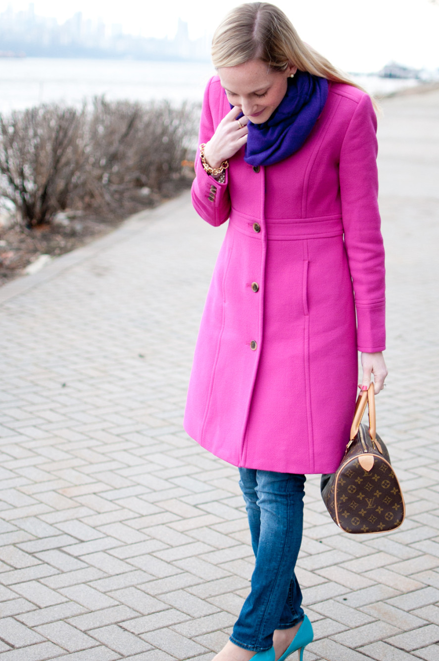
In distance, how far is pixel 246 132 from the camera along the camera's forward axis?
245cm

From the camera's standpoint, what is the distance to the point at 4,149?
9.99 m

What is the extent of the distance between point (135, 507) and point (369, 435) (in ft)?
5.82

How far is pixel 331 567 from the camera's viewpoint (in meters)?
3.55

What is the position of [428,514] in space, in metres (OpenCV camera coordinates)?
(0.90, 0.79, 4.03)

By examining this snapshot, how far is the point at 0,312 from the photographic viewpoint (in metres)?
7.42

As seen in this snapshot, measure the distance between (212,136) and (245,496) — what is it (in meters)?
1.02

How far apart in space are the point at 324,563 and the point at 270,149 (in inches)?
71.6

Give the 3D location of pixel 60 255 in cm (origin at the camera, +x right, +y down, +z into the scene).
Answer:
(-165, -78, 998)

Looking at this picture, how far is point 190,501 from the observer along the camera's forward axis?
412 cm

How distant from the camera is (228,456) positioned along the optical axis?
2.58 m

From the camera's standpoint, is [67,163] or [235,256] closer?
[235,256]

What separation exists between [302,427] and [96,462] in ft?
7.24

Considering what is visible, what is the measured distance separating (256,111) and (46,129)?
27.1 feet

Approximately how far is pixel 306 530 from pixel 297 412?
151 centimetres

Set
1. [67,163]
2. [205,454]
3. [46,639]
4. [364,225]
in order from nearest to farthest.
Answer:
[364,225] → [46,639] → [205,454] → [67,163]

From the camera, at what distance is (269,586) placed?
259 cm

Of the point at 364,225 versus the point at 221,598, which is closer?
the point at 364,225

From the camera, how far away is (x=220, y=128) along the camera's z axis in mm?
2465

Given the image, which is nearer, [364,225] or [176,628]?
[364,225]

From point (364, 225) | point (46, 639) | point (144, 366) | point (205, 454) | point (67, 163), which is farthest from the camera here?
point (67, 163)

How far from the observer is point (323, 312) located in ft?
8.27

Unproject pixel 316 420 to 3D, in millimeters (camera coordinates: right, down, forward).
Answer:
(259, 240, 2525)
